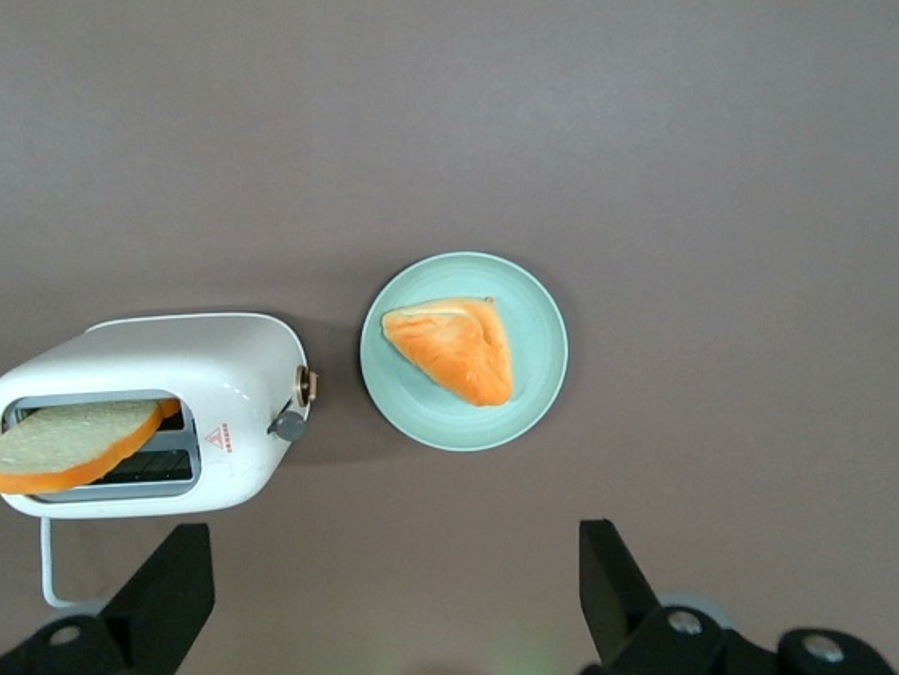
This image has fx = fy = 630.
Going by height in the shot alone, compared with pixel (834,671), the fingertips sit higher.
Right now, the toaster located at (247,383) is 35.6 cm from the gripper tips.
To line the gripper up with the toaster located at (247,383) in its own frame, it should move 14.1 cm to the left and 5.1 cm down.
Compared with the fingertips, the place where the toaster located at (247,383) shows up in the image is higher.
